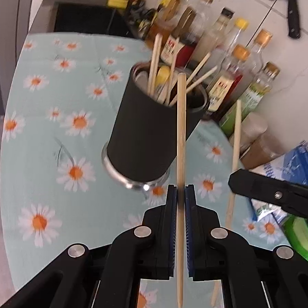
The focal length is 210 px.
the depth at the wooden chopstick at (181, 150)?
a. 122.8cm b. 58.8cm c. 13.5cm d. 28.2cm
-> c.
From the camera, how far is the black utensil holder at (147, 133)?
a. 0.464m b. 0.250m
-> b.
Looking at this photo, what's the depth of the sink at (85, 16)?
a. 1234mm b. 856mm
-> b.
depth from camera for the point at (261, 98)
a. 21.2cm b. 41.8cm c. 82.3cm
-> b.
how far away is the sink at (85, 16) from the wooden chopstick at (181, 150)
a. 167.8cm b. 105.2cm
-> b.
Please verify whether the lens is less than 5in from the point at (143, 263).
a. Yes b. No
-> a.
